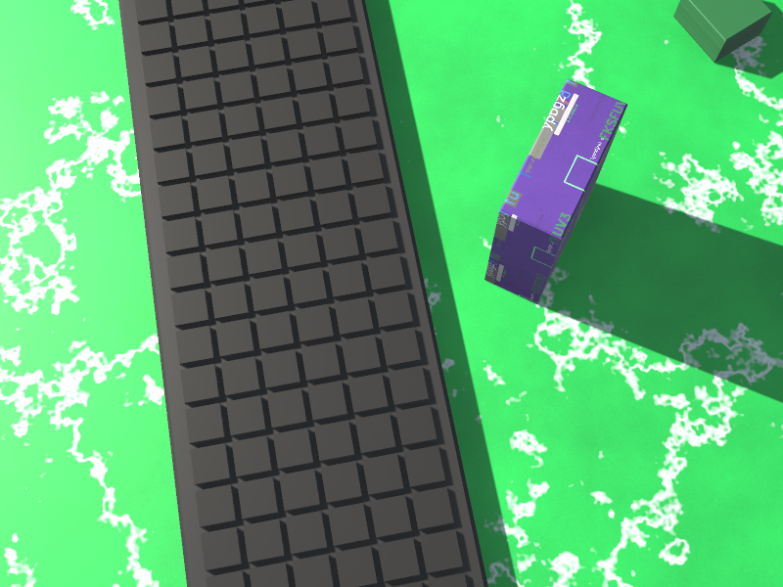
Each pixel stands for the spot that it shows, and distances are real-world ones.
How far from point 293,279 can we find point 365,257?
0.037 metres

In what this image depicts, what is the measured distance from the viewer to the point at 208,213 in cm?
50.3

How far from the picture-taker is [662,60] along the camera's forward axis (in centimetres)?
54.4

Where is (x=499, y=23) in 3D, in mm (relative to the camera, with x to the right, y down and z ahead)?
(59, -147, 553)

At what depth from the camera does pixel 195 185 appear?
0.508 meters

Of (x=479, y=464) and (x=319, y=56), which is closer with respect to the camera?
(x=479, y=464)

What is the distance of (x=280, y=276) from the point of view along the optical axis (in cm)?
48.9

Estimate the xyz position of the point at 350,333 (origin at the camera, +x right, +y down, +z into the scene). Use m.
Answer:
(-0.019, 0.019, 0.480)

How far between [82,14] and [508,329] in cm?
29.0

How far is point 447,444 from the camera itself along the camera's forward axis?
18.27 inches

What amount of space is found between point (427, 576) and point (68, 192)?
0.870 ft

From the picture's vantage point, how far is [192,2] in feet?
1.771

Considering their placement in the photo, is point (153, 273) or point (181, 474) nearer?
point (181, 474)

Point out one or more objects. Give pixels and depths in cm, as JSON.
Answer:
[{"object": "keyboard", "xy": [291, 303], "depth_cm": 48.7}]

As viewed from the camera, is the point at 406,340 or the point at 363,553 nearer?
the point at 363,553

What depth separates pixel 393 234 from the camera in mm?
495

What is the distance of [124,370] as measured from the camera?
19.37 inches

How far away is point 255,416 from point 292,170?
12.5cm
